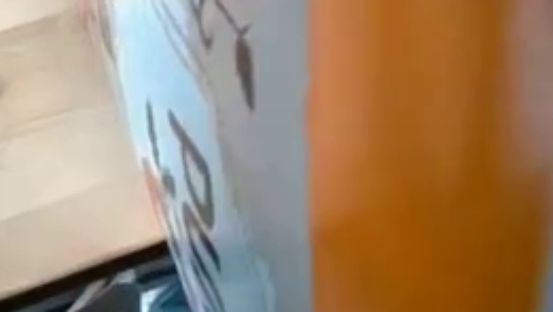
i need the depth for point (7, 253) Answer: ~0.362 m
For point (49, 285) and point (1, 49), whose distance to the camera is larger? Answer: point (49, 285)
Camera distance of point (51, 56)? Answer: ~0.327 m
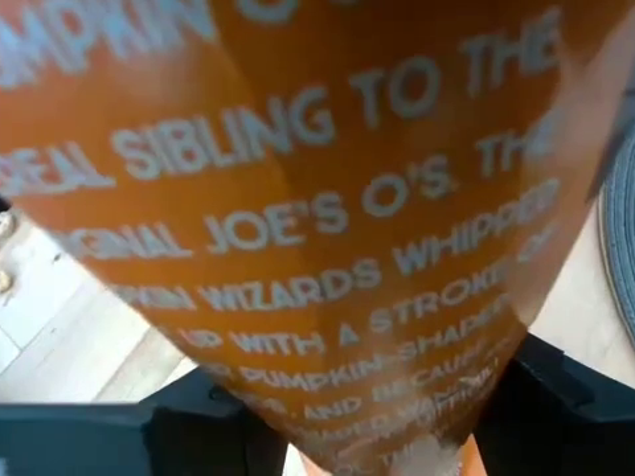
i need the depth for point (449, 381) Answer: ~0.066 m
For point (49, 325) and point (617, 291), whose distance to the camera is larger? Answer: point (49, 325)
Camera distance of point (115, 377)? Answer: ~0.265 m
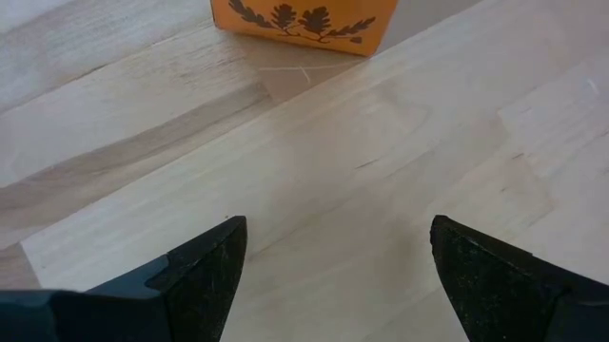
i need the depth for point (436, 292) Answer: ~0.123 m
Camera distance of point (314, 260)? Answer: ~0.121 m
